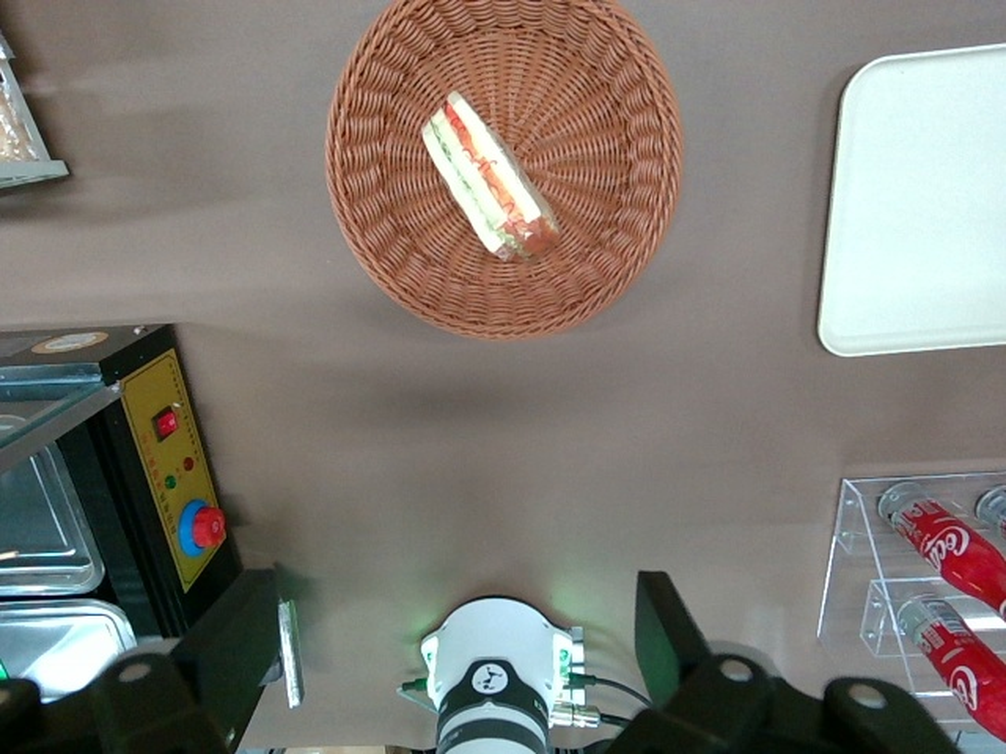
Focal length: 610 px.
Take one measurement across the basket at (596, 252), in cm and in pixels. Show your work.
Real size ≈ 29.1 cm
Edge pixels: (327, 168), (681, 168)
Apparent size = 681 - 327 = 354 px
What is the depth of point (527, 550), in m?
0.71
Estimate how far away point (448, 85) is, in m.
0.52
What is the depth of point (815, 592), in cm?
72.8
